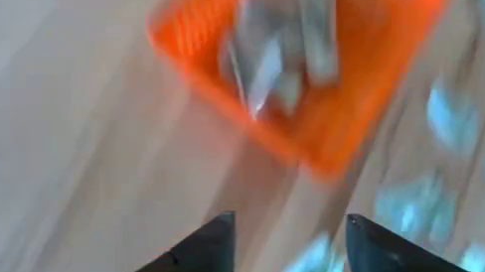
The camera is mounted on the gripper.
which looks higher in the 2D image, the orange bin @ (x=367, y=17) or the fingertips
the orange bin @ (x=367, y=17)
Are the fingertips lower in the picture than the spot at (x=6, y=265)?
no
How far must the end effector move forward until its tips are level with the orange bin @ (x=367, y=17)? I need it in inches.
6.4 in
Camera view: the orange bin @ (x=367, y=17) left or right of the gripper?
right
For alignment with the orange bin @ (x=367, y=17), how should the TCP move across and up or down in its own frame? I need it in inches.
right 2.5 in, up 3.3 in
